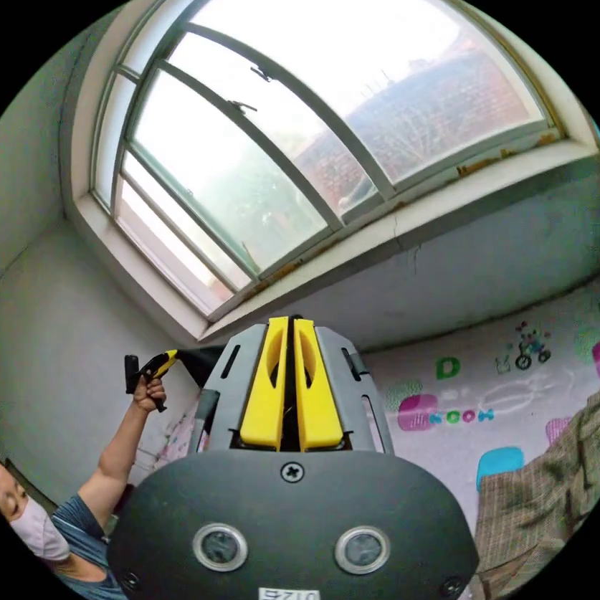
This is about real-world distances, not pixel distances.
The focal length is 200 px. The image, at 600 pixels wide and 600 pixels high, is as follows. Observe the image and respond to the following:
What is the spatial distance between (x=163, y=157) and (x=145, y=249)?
30.14 inches

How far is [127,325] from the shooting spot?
1346 mm

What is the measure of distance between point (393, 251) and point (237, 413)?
507mm

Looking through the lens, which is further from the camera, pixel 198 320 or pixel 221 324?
pixel 198 320

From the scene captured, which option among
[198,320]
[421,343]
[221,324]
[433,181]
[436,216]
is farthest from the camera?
[198,320]

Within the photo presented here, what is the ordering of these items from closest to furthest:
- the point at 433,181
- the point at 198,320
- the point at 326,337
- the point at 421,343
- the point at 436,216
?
the point at 326,337 → the point at 436,216 → the point at 433,181 → the point at 421,343 → the point at 198,320

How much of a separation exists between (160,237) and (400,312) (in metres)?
1.442

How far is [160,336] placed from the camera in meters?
1.547

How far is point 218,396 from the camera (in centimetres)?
6.7

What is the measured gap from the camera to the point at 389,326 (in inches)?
25.29

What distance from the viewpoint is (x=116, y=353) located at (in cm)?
121.5

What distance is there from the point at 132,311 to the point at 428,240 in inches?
81.43

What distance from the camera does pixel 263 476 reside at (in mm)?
38

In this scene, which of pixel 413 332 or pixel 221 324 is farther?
pixel 221 324

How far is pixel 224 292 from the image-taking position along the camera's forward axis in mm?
1217

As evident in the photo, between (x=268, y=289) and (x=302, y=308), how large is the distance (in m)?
0.242

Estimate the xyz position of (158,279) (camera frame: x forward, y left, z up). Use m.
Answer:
(1.274, 1.054, 0.173)

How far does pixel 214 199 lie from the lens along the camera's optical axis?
2.661 feet

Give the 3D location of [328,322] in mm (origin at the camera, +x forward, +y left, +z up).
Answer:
(731, -106, -84)

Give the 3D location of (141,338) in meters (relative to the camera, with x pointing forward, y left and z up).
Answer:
(1.416, 1.408, -0.320)

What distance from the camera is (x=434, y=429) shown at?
38.0cm

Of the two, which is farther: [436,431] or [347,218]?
[347,218]

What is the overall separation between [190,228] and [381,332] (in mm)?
1060
